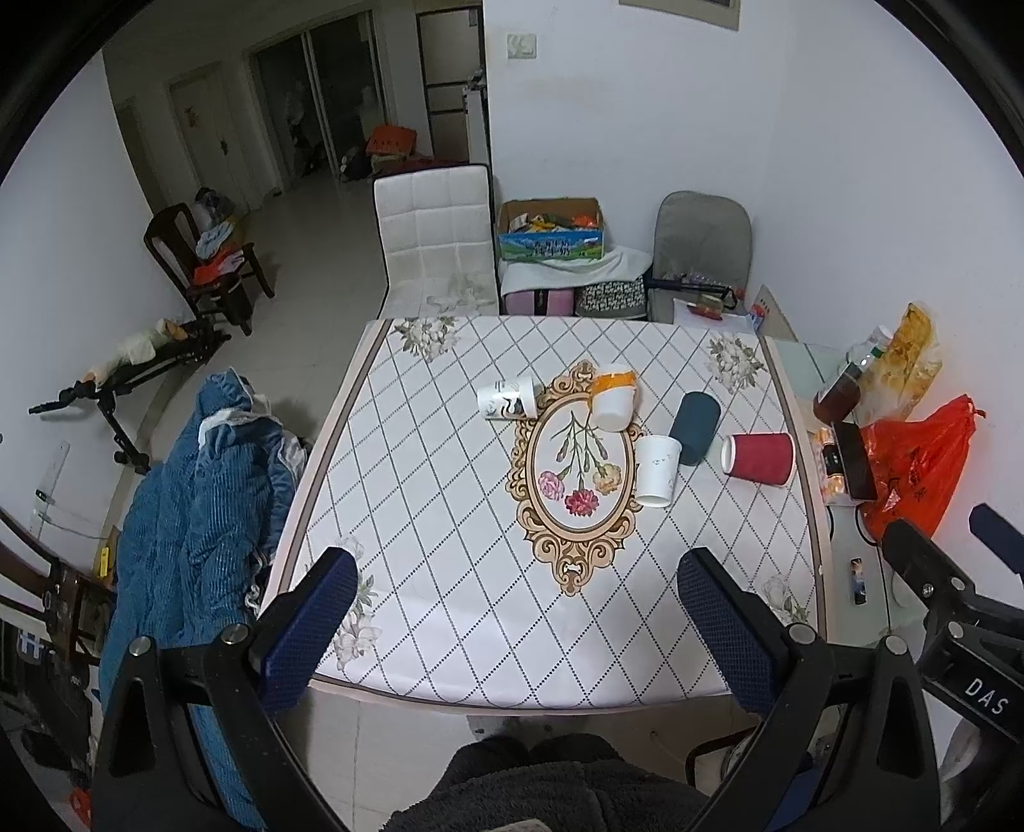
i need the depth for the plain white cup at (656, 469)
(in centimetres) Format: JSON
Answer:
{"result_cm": 52.8}
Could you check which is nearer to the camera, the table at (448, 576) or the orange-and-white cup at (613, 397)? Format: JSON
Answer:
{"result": "table"}
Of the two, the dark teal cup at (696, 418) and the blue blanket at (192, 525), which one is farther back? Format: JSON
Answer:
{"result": "blue blanket"}
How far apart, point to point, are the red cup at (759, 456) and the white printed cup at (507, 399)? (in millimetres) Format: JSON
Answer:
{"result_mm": 412}
